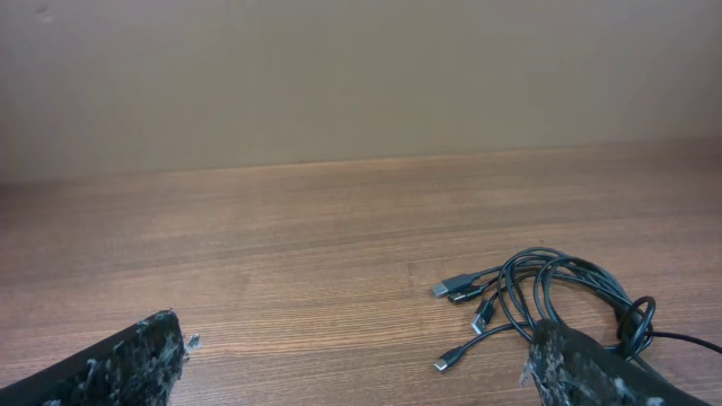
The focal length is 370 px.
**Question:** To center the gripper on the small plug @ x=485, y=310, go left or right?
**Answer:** Easy: right.

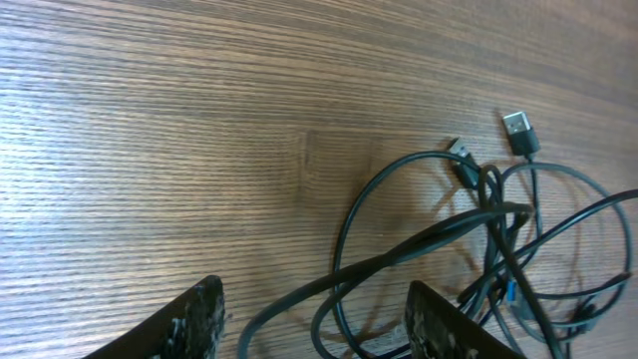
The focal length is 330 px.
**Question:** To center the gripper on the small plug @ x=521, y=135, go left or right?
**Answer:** Easy: right.

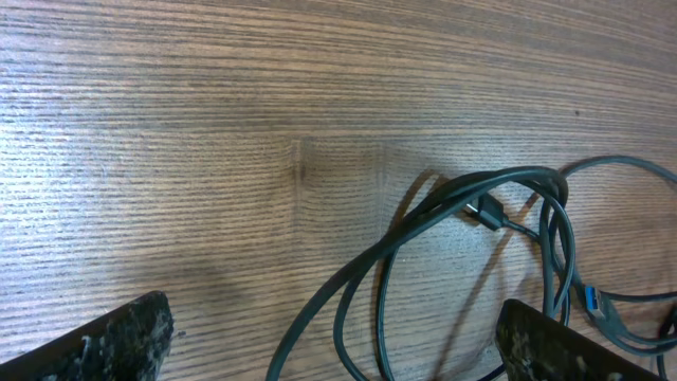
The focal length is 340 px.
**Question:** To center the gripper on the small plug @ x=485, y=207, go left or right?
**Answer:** Easy: right.

